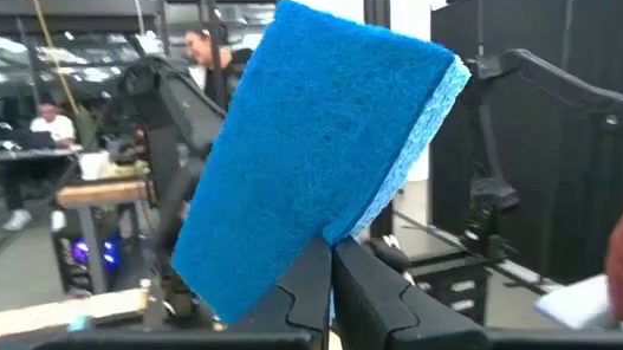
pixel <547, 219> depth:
7 feet
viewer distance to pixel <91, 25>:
13 feet
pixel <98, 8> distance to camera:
13 feet
